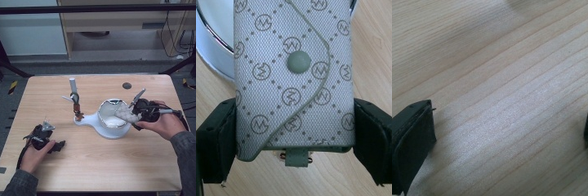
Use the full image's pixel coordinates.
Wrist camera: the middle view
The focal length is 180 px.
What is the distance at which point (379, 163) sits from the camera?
7.3cm

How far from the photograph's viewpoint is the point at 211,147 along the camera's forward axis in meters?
0.063

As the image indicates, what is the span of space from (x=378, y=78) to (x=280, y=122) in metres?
0.224

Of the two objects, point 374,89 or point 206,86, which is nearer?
point 206,86

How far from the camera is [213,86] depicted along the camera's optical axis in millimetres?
198

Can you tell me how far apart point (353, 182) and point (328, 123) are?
19.7 cm

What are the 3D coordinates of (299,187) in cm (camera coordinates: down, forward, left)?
(10.9, 22.1, -0.6)

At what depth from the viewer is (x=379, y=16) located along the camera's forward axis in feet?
0.886

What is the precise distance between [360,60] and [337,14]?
0.185 metres

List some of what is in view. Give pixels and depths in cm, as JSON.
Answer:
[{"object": "white dish", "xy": [212, 48], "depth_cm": 18.6}, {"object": "little grey pouch", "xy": [294, 77], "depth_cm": 8.2}]

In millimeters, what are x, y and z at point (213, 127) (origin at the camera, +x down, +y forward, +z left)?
(11, 65, 30)

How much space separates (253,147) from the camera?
0.080 meters

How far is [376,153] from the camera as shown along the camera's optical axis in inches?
2.98

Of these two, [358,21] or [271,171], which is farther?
[358,21]

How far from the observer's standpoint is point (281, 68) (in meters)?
0.082

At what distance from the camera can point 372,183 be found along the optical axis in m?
0.251

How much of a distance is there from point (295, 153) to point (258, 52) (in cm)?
5.0

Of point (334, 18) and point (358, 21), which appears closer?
point (334, 18)
